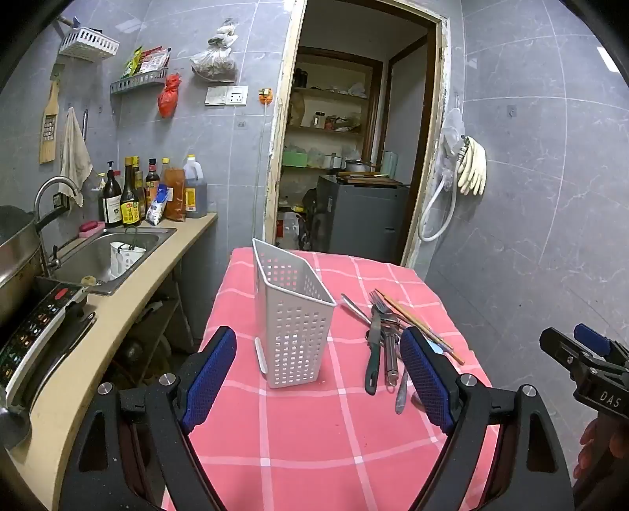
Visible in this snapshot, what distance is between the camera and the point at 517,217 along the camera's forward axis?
60.5cm

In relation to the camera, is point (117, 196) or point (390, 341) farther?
point (117, 196)

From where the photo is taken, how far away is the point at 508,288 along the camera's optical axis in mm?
641

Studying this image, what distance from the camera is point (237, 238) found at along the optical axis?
0.992 metres

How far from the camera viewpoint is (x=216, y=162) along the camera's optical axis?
83.6 cm

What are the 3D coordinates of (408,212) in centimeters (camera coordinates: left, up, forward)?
(-47.1, 26.9, 114.3)

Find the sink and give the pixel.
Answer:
(94, 259)

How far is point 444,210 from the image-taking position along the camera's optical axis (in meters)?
1.010

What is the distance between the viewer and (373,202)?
1.375 metres

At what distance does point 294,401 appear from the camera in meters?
0.267

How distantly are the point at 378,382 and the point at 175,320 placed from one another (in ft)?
3.409

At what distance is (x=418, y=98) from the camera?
4.007 ft

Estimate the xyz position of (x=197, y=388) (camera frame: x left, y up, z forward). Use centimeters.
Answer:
(3.9, -4.1, 6.6)

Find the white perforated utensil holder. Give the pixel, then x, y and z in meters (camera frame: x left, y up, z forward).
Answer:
[293,326], at (0.023, -0.062, 0.237)

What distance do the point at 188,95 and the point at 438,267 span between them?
1.371 meters

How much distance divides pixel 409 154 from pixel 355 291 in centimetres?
133.6

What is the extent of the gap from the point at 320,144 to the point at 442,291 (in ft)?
5.609

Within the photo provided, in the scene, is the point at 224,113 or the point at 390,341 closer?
the point at 390,341

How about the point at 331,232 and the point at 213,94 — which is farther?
the point at 331,232
